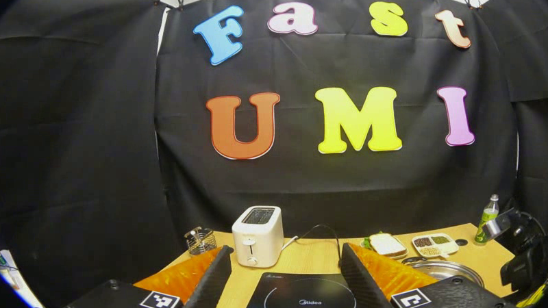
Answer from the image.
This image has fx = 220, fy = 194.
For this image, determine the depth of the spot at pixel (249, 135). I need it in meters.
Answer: 0.846
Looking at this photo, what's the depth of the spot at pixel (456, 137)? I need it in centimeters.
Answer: 67.1
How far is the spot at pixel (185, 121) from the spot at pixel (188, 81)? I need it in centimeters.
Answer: 20.7
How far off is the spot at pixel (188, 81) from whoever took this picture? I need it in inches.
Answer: 34.6
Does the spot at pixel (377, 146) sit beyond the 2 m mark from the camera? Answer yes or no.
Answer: no
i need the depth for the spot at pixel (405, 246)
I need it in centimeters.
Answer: 57.7
